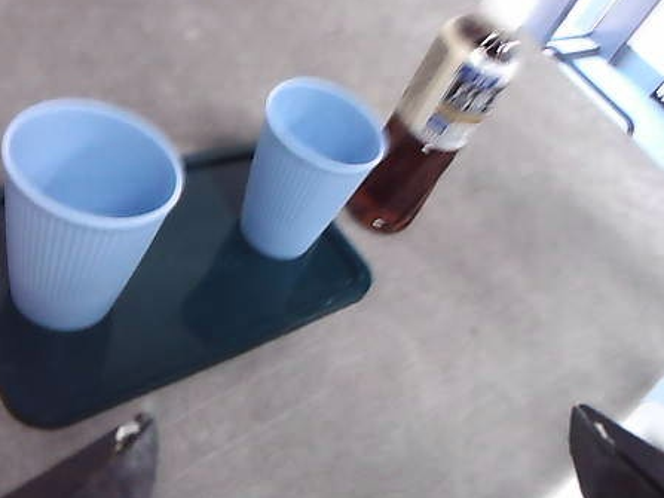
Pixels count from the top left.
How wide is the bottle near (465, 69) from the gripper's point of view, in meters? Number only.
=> 0.058
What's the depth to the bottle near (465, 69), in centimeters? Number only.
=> 46.2
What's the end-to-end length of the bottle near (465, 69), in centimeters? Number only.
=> 20.1
